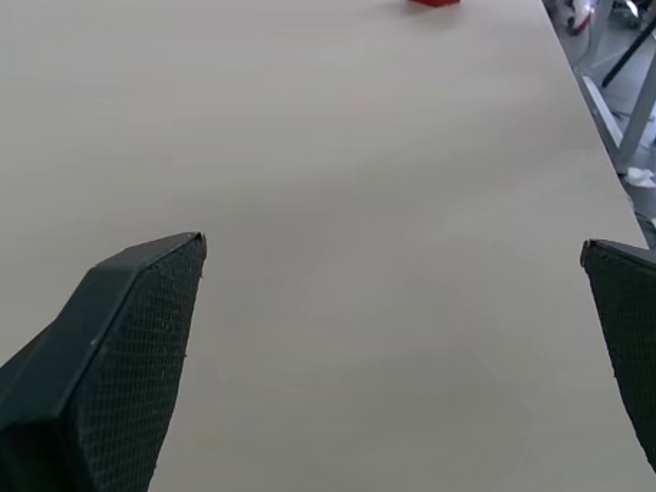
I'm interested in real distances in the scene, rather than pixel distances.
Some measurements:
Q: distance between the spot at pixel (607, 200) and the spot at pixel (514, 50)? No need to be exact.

The 3D distance between the spot at pixel (607, 200) and the spot at pixel (514, 50) comes to 174 mm.

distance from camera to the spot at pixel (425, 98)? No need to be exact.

From the viewpoint of this photo, the spot at pixel (425, 98) is 302 mm away.

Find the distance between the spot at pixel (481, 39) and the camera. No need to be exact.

The spot at pixel (481, 39) sits 379 mm from the camera.

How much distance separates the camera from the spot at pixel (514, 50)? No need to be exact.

From the viewpoint of this photo, the spot at pixel (514, 50) is 364 mm away.

